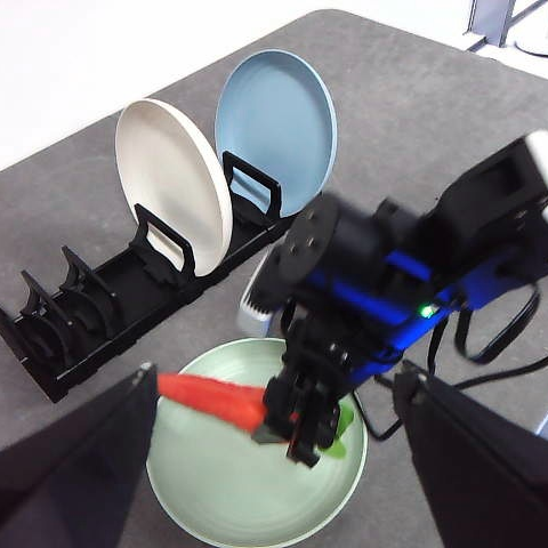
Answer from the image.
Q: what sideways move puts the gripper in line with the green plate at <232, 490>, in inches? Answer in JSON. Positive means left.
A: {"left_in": 1.6}
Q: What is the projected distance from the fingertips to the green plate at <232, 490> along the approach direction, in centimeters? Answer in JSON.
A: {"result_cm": 25.3}
